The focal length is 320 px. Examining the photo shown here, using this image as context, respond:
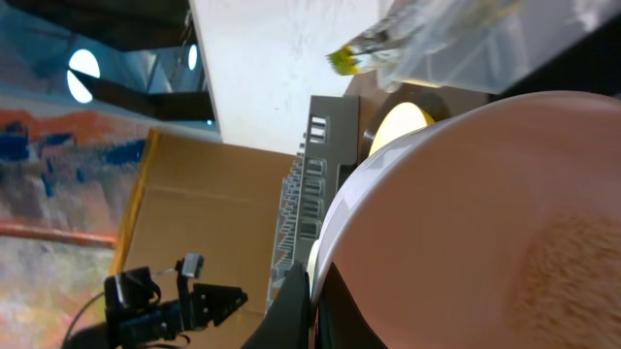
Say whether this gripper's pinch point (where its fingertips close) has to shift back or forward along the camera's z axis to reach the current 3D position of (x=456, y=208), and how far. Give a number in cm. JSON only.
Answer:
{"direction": "forward", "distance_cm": 2.3}

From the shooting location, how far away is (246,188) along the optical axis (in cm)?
121.0

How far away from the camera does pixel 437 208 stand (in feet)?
0.38

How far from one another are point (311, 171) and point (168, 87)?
2.698ft

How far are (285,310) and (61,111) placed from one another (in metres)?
1.49

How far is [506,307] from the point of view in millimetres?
126

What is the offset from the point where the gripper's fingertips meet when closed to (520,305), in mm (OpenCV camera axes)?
(85, 18, 30)

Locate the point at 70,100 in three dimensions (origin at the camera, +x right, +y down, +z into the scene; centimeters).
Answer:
(-92.2, -28.3, 121.2)

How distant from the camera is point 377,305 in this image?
4.66 inches

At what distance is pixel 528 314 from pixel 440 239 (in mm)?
48

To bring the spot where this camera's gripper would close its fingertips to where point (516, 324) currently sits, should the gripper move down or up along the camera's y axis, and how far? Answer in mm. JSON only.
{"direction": "down", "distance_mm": 26}

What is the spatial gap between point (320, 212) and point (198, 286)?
239 millimetres

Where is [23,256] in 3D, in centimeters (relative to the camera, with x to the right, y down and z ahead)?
(-95.2, 28.0, 104.6)

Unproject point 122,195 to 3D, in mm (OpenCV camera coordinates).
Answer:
(-677, 82, 1146)

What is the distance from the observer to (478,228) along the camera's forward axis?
121mm

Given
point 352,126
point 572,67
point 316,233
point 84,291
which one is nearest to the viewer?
point 572,67

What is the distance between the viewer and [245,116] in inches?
40.20

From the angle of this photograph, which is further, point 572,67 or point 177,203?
point 177,203

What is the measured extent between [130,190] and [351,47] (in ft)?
3.96

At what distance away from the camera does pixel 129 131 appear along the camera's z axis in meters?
1.21

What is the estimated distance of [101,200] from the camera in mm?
1131

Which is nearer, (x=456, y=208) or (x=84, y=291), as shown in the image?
(x=456, y=208)

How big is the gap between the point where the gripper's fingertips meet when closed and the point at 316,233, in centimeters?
45.2

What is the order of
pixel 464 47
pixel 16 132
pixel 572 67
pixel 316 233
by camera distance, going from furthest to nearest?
1. pixel 16 132
2. pixel 316 233
3. pixel 464 47
4. pixel 572 67

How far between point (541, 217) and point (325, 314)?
4.06 inches

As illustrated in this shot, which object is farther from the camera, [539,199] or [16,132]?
[16,132]

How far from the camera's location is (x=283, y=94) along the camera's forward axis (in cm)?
85.7
